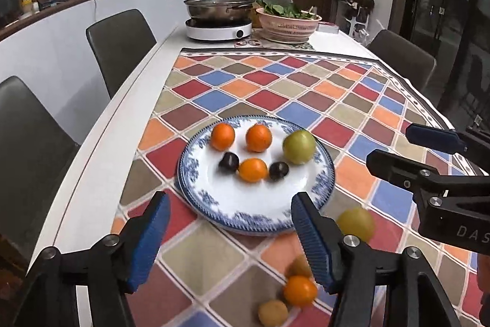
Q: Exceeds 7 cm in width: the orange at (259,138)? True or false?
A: false
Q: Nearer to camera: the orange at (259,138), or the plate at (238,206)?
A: the plate
